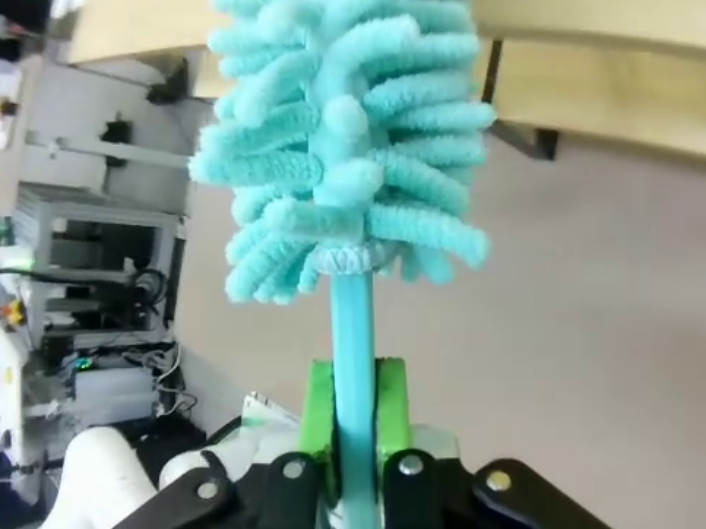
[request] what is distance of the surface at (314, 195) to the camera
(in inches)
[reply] Somewhere near 4.2 in.
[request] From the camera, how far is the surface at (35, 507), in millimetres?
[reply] 2268 mm.
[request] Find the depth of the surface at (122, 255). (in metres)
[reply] Somewhere near 2.283 m.
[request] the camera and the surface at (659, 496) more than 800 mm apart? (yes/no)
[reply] No.
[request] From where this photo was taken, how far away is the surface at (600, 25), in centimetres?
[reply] 17.5 cm from the camera.
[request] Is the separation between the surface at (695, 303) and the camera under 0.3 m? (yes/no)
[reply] No.
